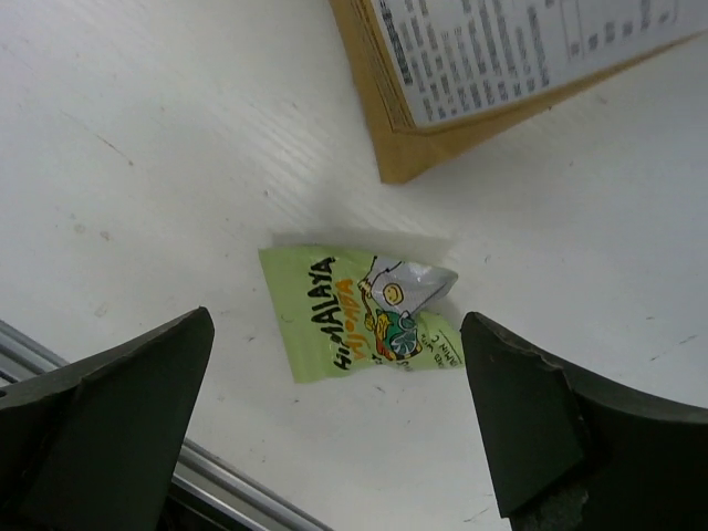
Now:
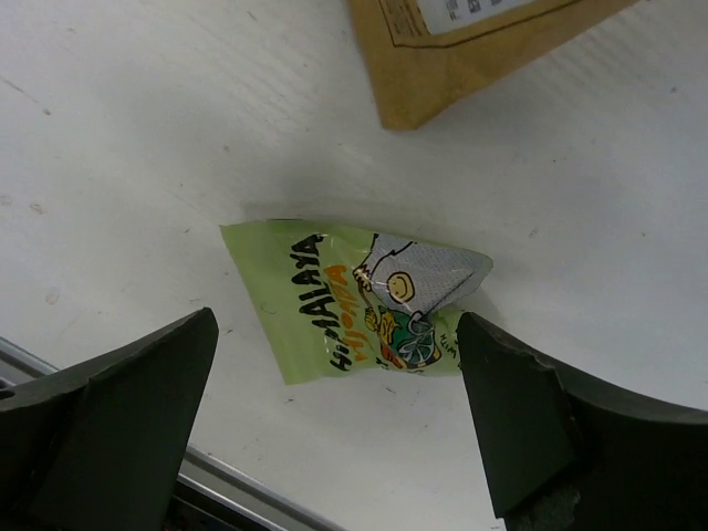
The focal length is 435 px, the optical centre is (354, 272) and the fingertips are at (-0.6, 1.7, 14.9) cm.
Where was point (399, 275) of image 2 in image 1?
[392, 285]
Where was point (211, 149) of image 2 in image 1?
[254, 194]
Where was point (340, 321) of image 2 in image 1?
[343, 326]
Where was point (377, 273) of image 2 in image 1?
[376, 285]
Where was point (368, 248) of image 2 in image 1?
[369, 266]
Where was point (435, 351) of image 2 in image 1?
[417, 345]
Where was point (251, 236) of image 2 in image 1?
[279, 258]
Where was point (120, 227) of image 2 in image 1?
[171, 251]
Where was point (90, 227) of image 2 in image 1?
[146, 251]
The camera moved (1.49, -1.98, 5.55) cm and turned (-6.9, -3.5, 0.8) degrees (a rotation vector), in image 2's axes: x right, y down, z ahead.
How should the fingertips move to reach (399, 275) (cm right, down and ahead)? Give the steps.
Match in image 1: (392, 285)
Lens distortion: small
Without the rotation = (392, 285) rotated by (6.9, 3.5, -0.8) degrees = (419, 232)
Parallax in y = 232 - 275 = -43 px
Pixels from centre = 232 - 272 = -40 px
Depth = (focal length · move down - pixels from centre · move ahead) / parallax = (435 · (-1.98) - (-40) · 5.55) / (-43) = (-861.3 - (-222)) / (-43) = -639.3 / (-43) = 14.9 cm
Right of the camera = (x - centre x) · depth / focal length = (399 - 354) · 14.9 / 435 = 1.5 cm
Down from the camera = (y - centre y) · depth / focal length = (275 - 272) · 14.9 / 435 = 0.1 cm
From the fingertips = (right, down, depth) - fingertips = (1.5, 0.1, 14.9) - (-0.6, 1.7, 14.9) = (2.1, -1.6, 0.0) cm
Between the fingers? maybe
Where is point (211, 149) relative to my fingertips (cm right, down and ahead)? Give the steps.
Match in image 1: (254, 194)
Lens distortion: small
Without the rotation = (254, 194) rotated by (6.9, 3.5, -0.8) degrees = (278, 141)
Parallax in x = 278 - 211 = 67 px
Pixels from centre = 278 - 354 = -76 px
Depth = (focal length · move right - pixels from centre · move ahead) / parallax = (435 · 1.49 - (-76) · 5.55) / 67 = (648.15 - (-421.8)) / 67 = 1069.95 / 67 = 16.0 cm
Right of the camera = (x - centre x) · depth / focal length = (211 - 354) · 16.0 / 435 = -5.3 cm
Down from the camera = (y - centre y) · depth / focal length = (149 - 272) · 16.0 / 435 = -4.5 cm
From the fingertips = (right, down, depth) - fingertips = (-5.3, -4.5, 16.0) - (-0.6, 1.7, 14.9) = (-4.7, -6.2, 1.1) cm
Between the fingers? no
